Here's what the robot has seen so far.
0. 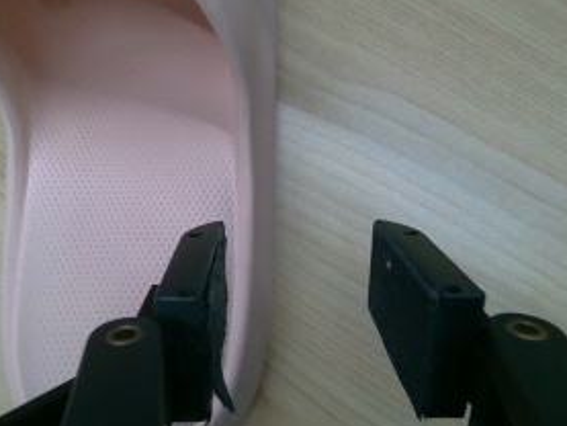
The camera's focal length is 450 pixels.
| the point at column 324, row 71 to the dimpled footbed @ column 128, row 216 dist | 10.1 centimeters |
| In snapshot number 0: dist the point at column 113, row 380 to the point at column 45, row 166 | 10.9 centimeters |
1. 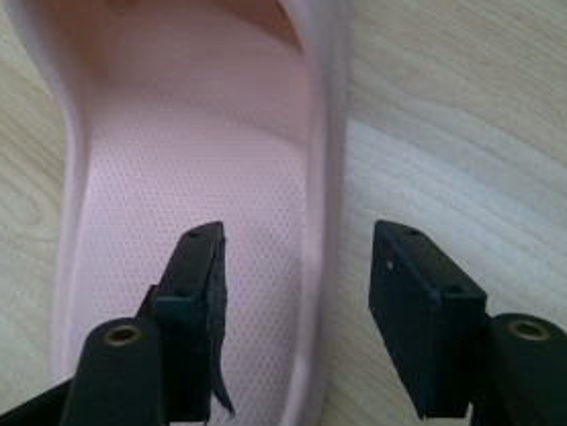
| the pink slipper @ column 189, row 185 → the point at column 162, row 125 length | 2.4 centimeters |
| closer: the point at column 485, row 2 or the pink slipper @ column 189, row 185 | the pink slipper @ column 189, row 185 |
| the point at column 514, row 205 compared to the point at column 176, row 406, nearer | the point at column 176, row 406 |
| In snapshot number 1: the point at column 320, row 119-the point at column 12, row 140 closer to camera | the point at column 320, row 119 |
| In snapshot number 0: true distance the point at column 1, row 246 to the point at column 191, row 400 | 13.3 centimeters |
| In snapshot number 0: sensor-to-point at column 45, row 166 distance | 14.4 centimeters |
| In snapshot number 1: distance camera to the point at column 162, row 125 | 14.6 centimeters |
